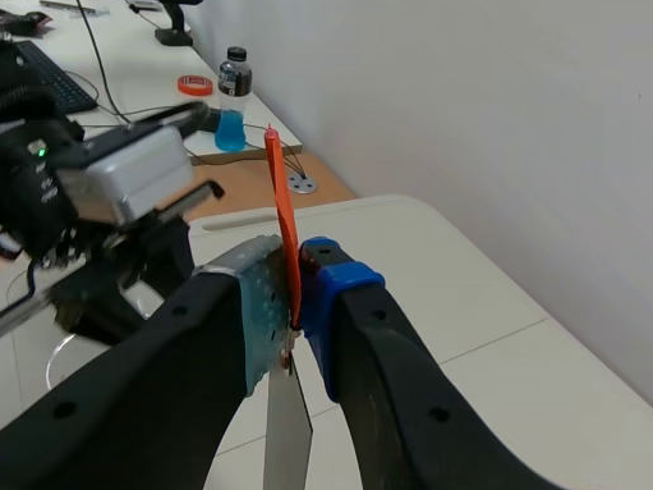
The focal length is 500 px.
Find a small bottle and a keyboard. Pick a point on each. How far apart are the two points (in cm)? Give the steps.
Small bottle: at (234, 74), depth ≈ 100.9 cm
Keyboard: at (72, 100), depth ≈ 112.5 cm
Offset in the image plane ≈ 39.6 cm
Depth offset = 112.5 − 100.9 = 11.6 cm
Straight-line distance = √(offset in the image plane² + depth offset²) = √(39.6² + 11.6²) = 41.3 cm
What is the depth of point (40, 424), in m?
0.06
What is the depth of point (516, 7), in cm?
67.6
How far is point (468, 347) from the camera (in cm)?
51.8
